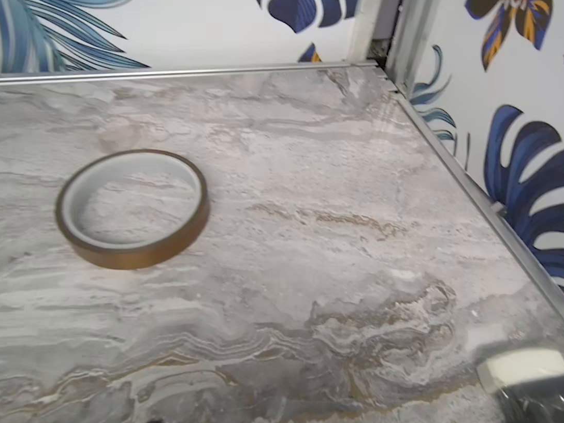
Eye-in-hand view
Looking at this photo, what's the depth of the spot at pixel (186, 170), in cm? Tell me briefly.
The camera sees the spot at pixel (186, 170) at a depth of 29.0 cm.

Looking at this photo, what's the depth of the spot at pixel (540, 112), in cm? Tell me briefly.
The camera sees the spot at pixel (540, 112) at a depth of 29.6 cm.

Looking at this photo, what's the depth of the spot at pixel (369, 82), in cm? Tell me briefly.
The camera sees the spot at pixel (369, 82) at a depth of 41.7 cm.

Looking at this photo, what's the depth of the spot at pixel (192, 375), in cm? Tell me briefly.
The camera sees the spot at pixel (192, 375) at a depth of 19.6 cm.

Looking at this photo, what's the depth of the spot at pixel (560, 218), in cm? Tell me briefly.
The camera sees the spot at pixel (560, 218) at a depth of 28.6 cm.

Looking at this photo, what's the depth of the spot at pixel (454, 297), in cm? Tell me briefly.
The camera sees the spot at pixel (454, 297) at a depth of 23.1 cm.

